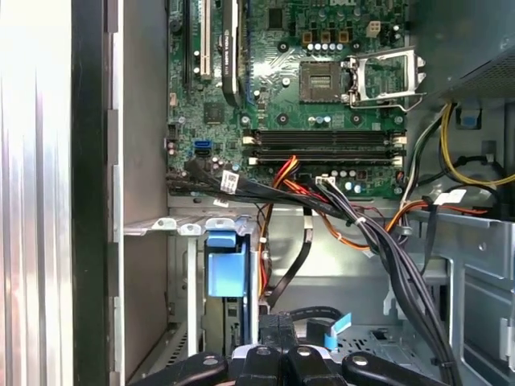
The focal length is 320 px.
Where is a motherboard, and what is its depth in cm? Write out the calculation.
Location: (265, 90)
Opposite edges: (169, 94), (398, 100)
Span in pixels = √((398 − 169)² + (100 − 94)²) = 229 px
Physical span ≈ 23.0 cm
Distance from the camera = focal length × physical span / span in pixels = 320 × 23.0 / 229 = 32.1 cm
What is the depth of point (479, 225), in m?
0.204
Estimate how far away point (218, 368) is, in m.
0.103
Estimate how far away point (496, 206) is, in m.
0.277
